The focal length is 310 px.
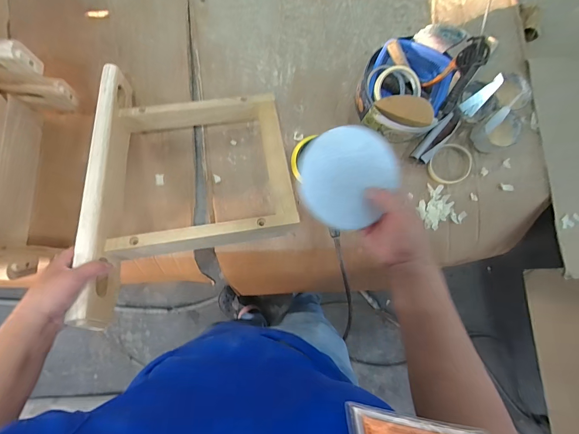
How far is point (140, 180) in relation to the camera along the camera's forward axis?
64.9 cm

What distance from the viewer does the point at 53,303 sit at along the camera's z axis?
0.376m

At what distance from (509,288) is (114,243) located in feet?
4.435

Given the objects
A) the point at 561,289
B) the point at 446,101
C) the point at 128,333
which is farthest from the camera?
the point at 128,333

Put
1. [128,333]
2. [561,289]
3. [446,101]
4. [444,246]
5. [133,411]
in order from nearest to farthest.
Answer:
1. [133,411]
2. [446,101]
3. [444,246]
4. [561,289]
5. [128,333]

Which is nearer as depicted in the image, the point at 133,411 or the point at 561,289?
the point at 133,411

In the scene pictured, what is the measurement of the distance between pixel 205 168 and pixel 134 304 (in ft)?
2.872

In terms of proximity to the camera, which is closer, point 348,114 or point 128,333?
point 348,114

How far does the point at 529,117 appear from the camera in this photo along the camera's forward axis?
0.713 meters

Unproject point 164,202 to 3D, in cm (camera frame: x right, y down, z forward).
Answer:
(-26.0, -2.9, 64.7)

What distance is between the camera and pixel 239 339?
1.119 feet

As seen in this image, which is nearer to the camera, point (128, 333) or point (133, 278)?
point (133, 278)

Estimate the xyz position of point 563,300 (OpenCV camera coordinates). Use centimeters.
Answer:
(65.7, 19.9, 75.0)

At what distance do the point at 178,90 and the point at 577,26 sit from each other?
1.014 meters

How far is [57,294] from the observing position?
0.380 meters

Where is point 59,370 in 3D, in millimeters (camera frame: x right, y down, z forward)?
(-916, 612, 1248)

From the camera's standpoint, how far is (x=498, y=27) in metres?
0.717

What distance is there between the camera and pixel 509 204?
69.2cm

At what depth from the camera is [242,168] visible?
66.2 centimetres

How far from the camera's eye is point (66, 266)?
41.4cm

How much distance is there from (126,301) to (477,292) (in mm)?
1441

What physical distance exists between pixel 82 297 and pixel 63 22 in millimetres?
615

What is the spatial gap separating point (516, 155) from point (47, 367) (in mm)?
1723
